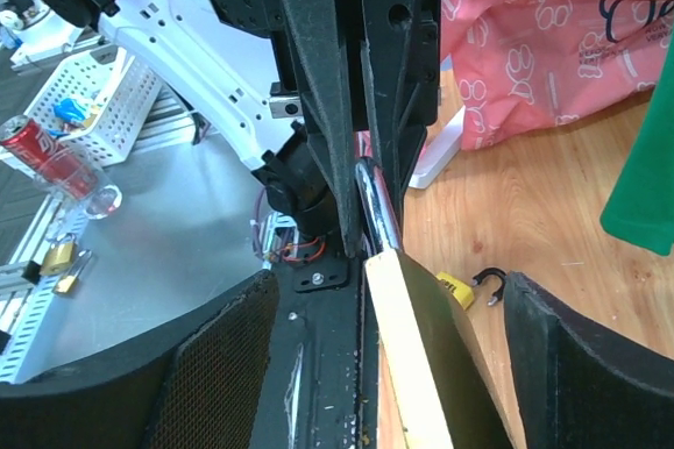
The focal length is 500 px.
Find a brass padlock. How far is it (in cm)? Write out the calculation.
Location: (62, 251)
Edge pixels: (50, 275), (71, 233)
Apparent size = √((71 - 50)² + (275 - 233)²) = 47 px
True size ≈ 7.1 cm
Depth = focal length × true size / apparent size = 500 × 7.1 / 47 = 75.5 cm
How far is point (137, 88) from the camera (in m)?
0.915
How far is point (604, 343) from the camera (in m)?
0.091
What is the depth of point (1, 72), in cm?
358.6
